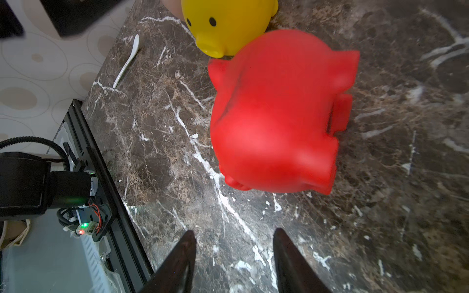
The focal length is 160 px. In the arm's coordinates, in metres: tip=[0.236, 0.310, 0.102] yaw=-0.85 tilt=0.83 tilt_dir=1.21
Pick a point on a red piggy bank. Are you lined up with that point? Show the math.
Red piggy bank: pixel (282, 106)
Where the gripper would land if lowered straight down: (274, 217)
Offset right in the image ≈ 0.034 m
Offset up in the image ≈ 0.067 m
Image right, in the arm's axes = (cos(yaw), sin(yaw)) = (cos(-0.85), sin(-0.85)) = (0.660, -0.751)
Image up, in the arm's axes = (-sin(yaw), cos(yaw)) = (0.751, 0.660)
Move = offset right × image right + offset up × image up = 0.034 × (0.660, -0.751) + 0.067 × (0.751, 0.660) = (0.073, 0.019) m
New position = tip + move = (0.236, 0.310) + (0.073, 0.019) = (0.309, 0.329) m
Length of the move = √(0.073² + 0.019²) = 0.075 m
Lined up (within 0.02 m)? 0.075 ≥ 0.02, so no
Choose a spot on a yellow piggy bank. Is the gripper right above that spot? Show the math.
Yellow piggy bank: pixel (225, 23)
Where the gripper would land if lowered straight down: (274, 217)
Offset right in the image ≈ -0.021 m
Offset up in the image ≈ 0.175 m
Image right, in the arm's axes = (cos(yaw), sin(yaw)) = (cos(-0.85), sin(-0.85)) = (0.660, -0.751)
Image up, in the arm's axes = (-sin(yaw), cos(yaw)) = (0.751, 0.660)
Move = offset right × image right + offset up × image up = -0.021 × (0.660, -0.751) + 0.175 × (0.751, 0.660) = (0.118, 0.131) m
New position = tip + move = (0.236, 0.310) + (0.118, 0.131) = (0.354, 0.441) m
Length of the move = √(0.118² + 0.131²) = 0.176 m
Lined up (within 0.02 m)? 0.176 ≥ 0.02, so no
